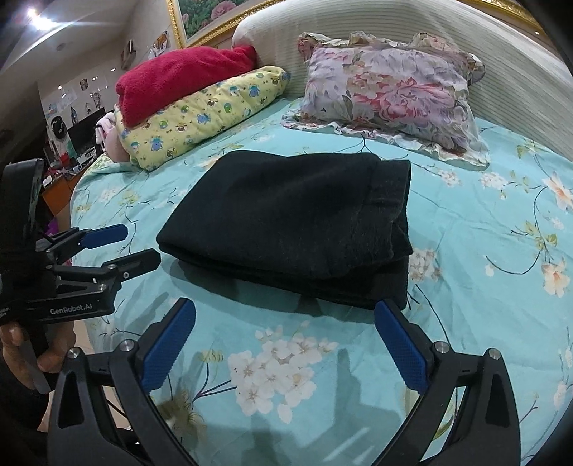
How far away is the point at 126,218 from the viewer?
0.336m

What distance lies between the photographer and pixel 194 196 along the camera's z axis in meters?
0.230

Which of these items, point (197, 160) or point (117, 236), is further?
point (197, 160)

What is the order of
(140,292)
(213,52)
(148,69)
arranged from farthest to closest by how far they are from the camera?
(213,52) > (148,69) > (140,292)

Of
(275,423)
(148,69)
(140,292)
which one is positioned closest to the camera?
(275,423)

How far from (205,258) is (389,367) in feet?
0.599

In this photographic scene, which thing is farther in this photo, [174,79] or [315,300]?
[174,79]

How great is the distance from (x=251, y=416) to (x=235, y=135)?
0.566 m

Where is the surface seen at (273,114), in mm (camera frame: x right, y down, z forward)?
(-31, -343, 555)

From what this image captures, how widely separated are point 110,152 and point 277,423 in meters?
0.831

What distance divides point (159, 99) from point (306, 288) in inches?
23.31

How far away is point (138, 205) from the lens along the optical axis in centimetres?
35.8

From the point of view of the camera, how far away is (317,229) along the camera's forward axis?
162mm

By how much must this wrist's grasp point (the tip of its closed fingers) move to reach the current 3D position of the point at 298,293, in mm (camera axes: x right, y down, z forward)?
(11, 14, 62)

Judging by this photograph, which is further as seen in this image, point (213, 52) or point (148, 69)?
point (213, 52)

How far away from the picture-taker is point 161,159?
1.545 feet

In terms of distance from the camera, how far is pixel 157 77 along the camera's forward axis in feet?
1.337

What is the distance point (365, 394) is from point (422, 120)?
41.6 cm

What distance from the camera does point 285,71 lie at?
535mm

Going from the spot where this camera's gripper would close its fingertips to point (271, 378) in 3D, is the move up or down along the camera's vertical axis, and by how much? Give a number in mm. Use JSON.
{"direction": "down", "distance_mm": 70}

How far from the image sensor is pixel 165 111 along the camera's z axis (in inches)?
18.28

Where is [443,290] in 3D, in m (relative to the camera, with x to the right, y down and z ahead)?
(0.144, 0.049, 0.158)

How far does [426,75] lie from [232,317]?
49.5cm

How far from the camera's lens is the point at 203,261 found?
0.649 feet

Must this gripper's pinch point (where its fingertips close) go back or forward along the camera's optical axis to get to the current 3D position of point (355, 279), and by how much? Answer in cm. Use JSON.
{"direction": "forward", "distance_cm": 2.7}

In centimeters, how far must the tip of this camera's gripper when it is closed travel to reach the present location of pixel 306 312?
5.8

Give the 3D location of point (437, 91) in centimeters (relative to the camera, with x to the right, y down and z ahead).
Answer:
(28.1, -26.5, 26.6)
